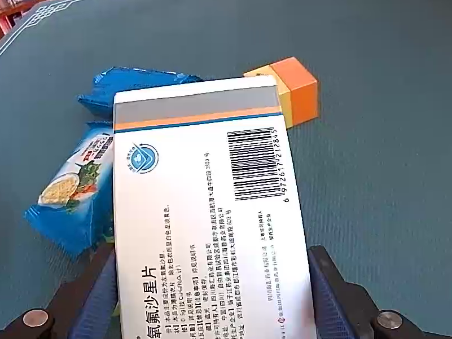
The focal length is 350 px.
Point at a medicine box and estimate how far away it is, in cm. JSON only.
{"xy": [211, 217], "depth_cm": 10.9}
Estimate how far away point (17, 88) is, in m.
0.357
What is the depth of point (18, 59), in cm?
41.5
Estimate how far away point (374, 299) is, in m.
0.144
